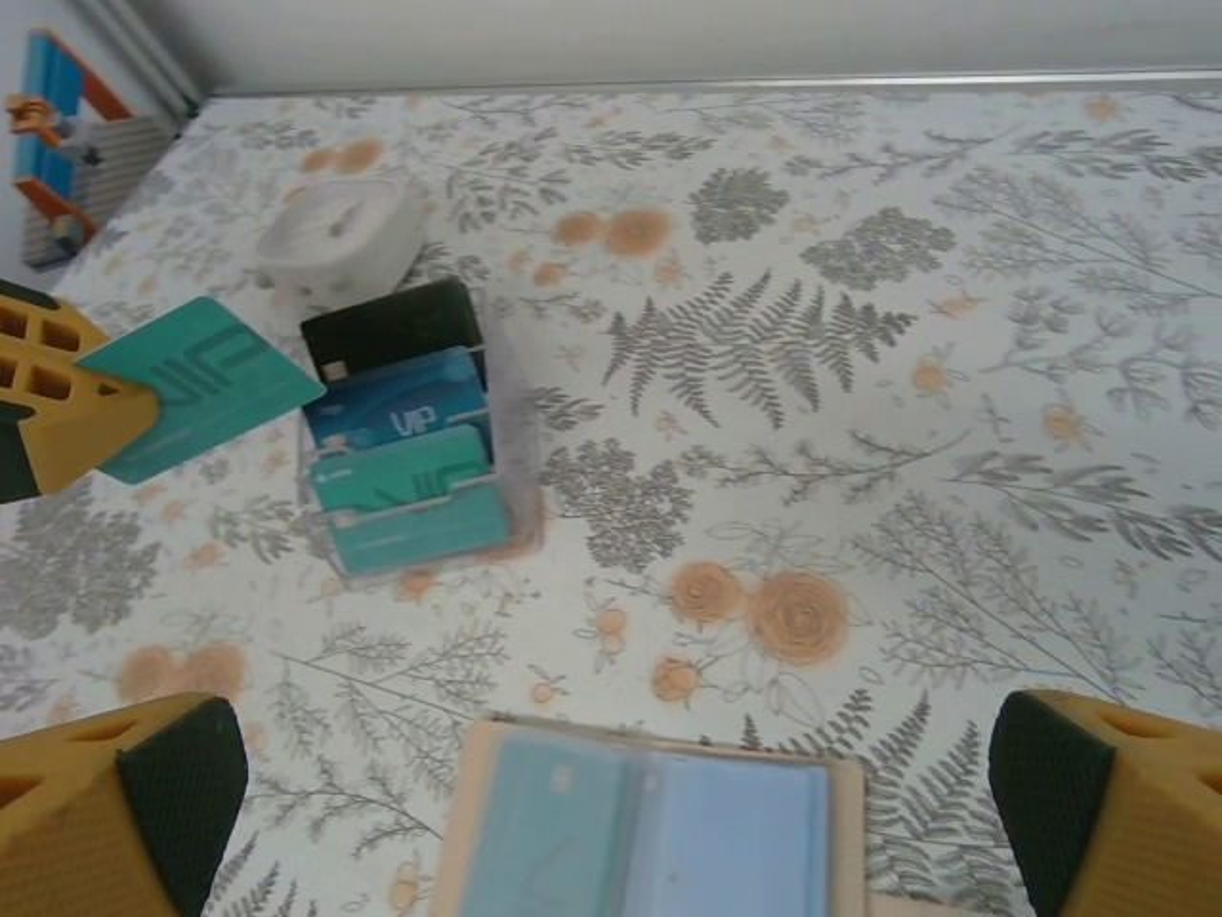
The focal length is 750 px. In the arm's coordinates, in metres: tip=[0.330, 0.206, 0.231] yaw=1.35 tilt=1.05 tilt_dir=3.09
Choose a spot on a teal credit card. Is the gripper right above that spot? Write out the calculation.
Teal credit card: at (218, 377)
Spot straight below the gripper: (785, 862)
Error right in the image ≈ -0.151 m
Error up in the image ≈ 0.132 m
Image right, in the arm's axes = (cos(yaw), sin(yaw)) = (cos(1.35), sin(1.35)) = (0.219, 0.976)
Image up, in the arm's axes = (-sin(yaw), cos(yaw)) = (-0.976, 0.219)
Move = error right × image right + error up × image up = -0.151 × (0.219, 0.976) + 0.132 × (-0.976, 0.219) = (-0.162, -0.118) m
Target = tip + move = (0.330, 0.206) + (-0.162, -0.118) = (0.168, 0.088) m
Length of the move = √((-0.162)² + (-0.118)²) = 0.200 m
Lined up (within 0.02 m)? 0.200 ≥ 0.02, so no
